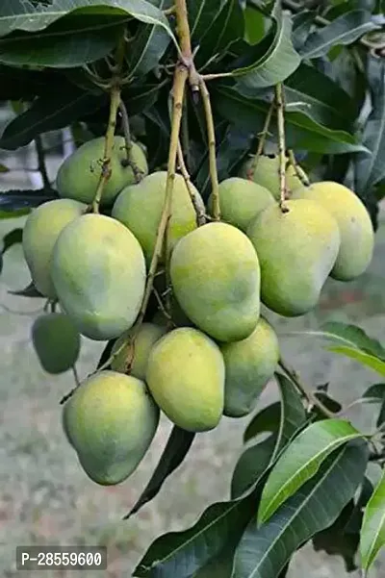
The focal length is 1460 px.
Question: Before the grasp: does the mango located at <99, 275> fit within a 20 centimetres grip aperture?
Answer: yes

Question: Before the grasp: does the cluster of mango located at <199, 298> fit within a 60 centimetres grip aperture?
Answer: yes

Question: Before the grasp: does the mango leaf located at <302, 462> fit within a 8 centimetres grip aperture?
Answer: yes

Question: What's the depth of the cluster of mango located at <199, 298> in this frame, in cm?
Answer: 114.6 centimetres

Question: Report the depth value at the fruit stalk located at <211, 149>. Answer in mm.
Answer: 1196 millimetres

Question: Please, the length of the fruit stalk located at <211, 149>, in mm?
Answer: 118 millimetres

